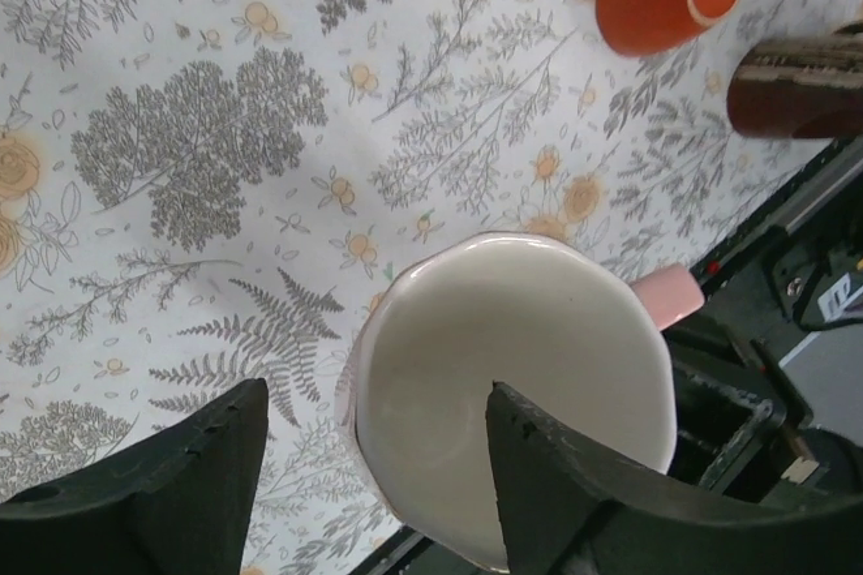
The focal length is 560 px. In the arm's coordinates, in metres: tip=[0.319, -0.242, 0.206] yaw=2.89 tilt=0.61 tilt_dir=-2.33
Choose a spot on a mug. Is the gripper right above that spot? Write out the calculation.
Mug: pixel (837, 85)
Going straight down, the gripper lands at: (269, 242)
Gap right in the image ≈ 0.325 m
Gap up in the image ≈ 0.089 m
Image right, in the arm's axes = (cos(yaw), sin(yaw)) = (cos(2.89), sin(2.89)) = (-0.969, 0.249)
Image up, in the arm's axes = (-sin(yaw), cos(yaw)) = (-0.249, -0.969)
Move = gap right * image right + gap up * image up = 0.325 * (-0.969, 0.249) + 0.089 * (-0.249, -0.969) = (-0.337, -0.005) m
Goal = tip + move = (0.319, -0.242) + (-0.337, -0.005) = (-0.018, -0.247) m
Length of the move = sqrt((-0.337)^2 + (-0.005)^2) = 0.337 m
Lined up (within 0.02 m)? 0.337 >= 0.02, so no
